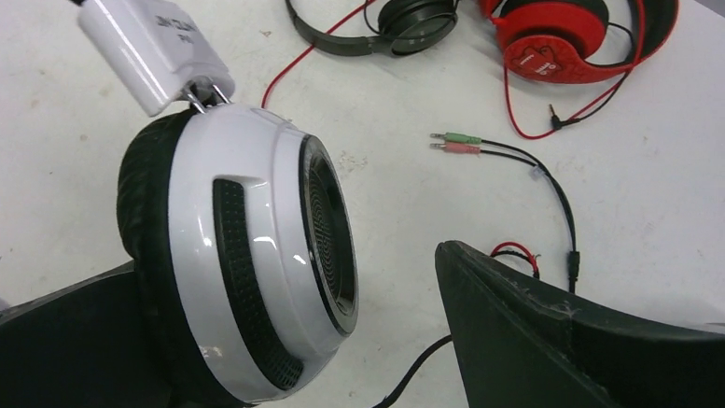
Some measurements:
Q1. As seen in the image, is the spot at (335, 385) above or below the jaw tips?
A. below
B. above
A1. A

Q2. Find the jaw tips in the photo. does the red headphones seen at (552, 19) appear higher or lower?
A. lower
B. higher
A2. B

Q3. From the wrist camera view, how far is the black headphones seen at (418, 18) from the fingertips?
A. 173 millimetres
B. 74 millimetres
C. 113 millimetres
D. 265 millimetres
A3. D

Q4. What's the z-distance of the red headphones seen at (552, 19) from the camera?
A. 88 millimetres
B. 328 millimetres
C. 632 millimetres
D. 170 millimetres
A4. B

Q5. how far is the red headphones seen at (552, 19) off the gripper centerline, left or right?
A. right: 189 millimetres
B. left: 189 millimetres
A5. A

